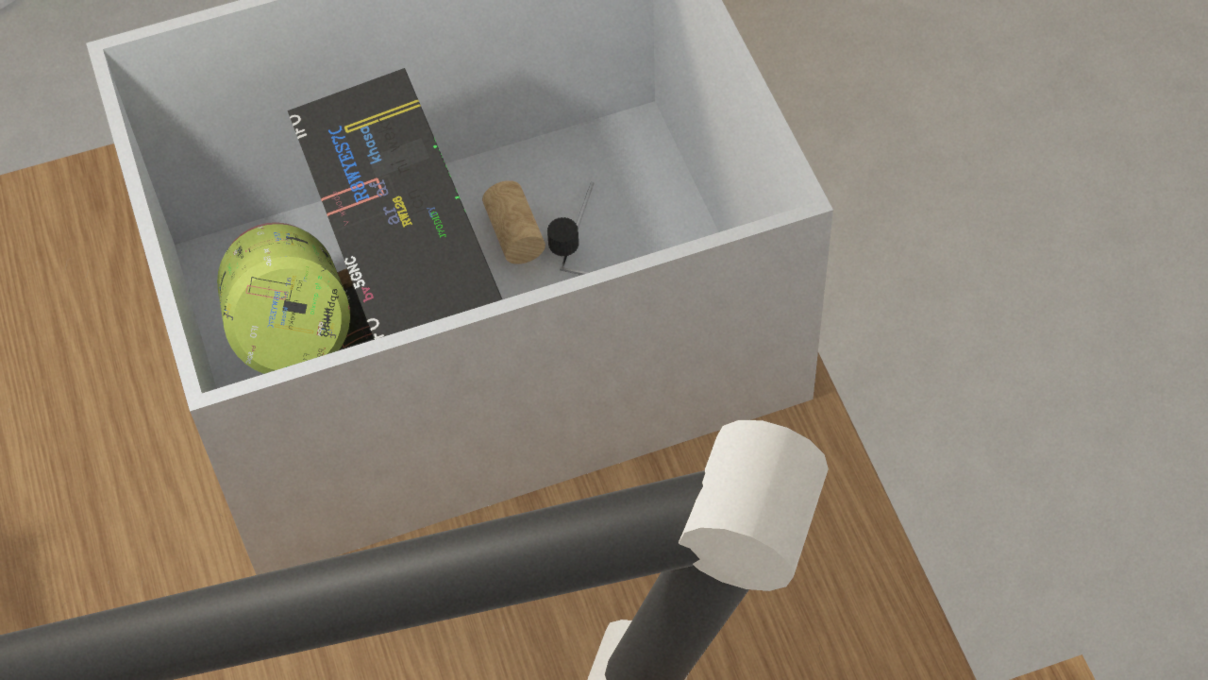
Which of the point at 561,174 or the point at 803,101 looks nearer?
the point at 561,174

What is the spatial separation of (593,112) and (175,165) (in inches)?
12.65

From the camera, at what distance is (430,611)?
950 millimetres

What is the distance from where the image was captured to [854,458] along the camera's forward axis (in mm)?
1348

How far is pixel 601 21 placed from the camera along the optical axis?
1.428 meters

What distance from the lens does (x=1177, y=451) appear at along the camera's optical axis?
2122mm

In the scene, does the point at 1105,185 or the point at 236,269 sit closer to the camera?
the point at 236,269

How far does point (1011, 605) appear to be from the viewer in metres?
2.029

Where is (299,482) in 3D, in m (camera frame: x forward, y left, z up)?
(1.229, 0.190, -0.089)

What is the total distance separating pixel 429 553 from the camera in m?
0.948

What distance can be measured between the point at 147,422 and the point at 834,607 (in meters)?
0.496

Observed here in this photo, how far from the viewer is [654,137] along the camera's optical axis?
4.933ft

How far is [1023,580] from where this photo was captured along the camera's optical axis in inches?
80.50

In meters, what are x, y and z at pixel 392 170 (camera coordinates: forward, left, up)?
(1.252, 0.135, 0.108)

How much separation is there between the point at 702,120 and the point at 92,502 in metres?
0.501

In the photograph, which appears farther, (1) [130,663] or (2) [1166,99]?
(2) [1166,99]

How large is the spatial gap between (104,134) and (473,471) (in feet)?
4.214
